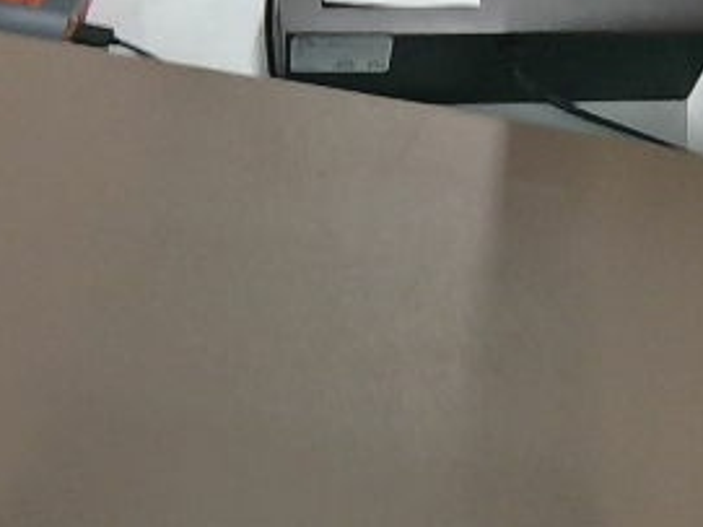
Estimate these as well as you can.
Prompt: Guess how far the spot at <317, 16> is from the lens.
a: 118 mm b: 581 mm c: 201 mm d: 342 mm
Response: b

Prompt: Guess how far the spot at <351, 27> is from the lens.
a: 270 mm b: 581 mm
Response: b

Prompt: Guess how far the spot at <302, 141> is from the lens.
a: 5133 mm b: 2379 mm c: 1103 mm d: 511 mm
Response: d

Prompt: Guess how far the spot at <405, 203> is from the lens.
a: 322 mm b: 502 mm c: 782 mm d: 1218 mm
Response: b

